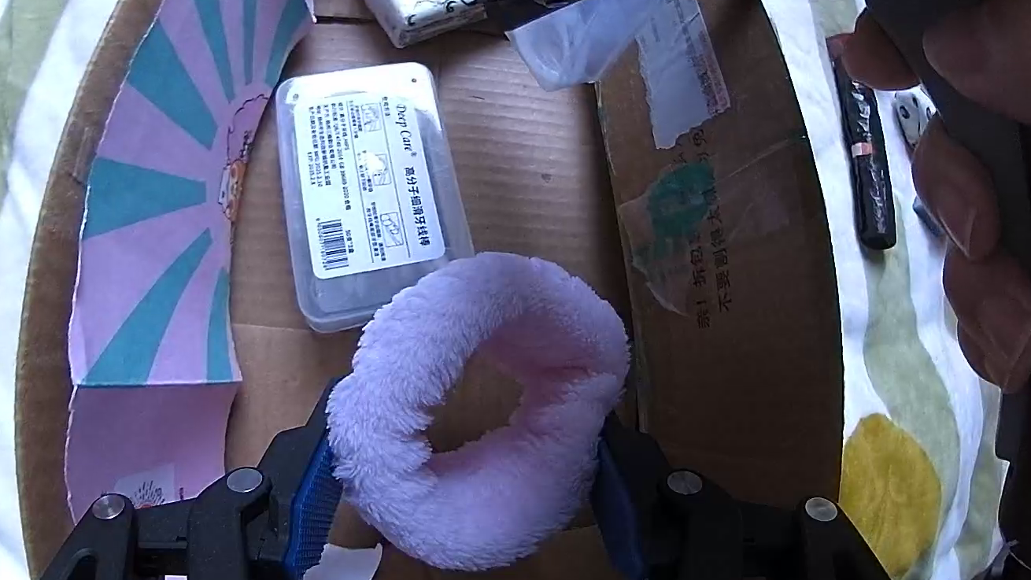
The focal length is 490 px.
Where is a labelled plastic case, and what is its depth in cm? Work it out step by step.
Location: (371, 198)
Opposite edges: (285, 209), (456, 180)
Span in the image = √((456 − 285)² + (209 − 180)²) = 173 px
Real span ≈ 5.6 cm
Depth = focal length × real span ÷ span in the image = 490 × 5.6 ÷ 173 = 15.9 cm
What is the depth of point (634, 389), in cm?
17.2
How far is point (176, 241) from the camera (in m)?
0.115
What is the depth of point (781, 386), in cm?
10.4
